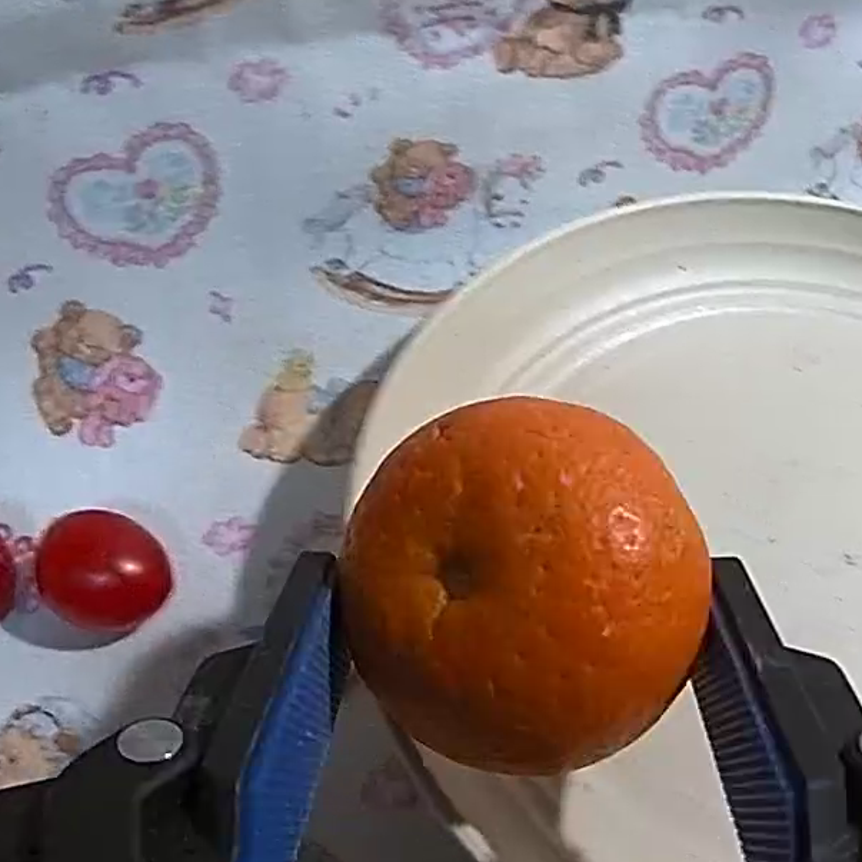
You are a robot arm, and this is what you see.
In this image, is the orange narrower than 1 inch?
no
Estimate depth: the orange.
about 3.6 inches
